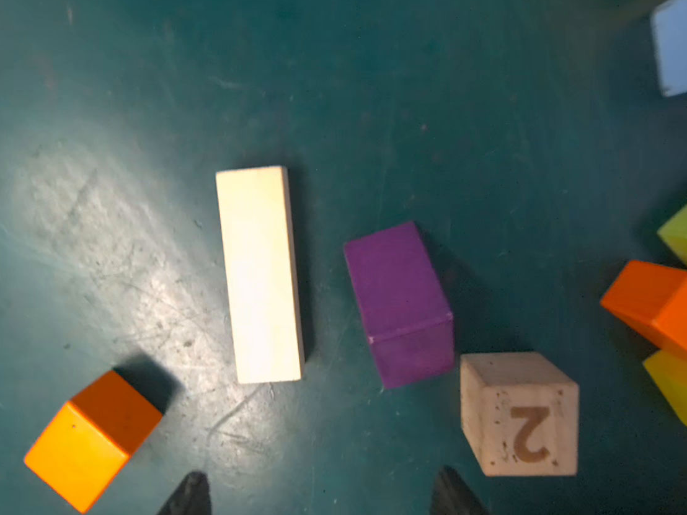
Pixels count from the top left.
(1) After releasing the orange cube at 94,440, which way in the camera image should the wrist move to get to the pale wooden oblong block at 260,274, left or right?
Solution: right
(2) Which of the pale wooden oblong block at 260,274 or the orange cube at 94,440 survives longer if the picture is cropped downward from its top?
Solution: the orange cube
(3) Splitting the photo down the middle, which half would be wrong to throw away if the orange cube at 94,440 is needed, right or left?
Solution: left
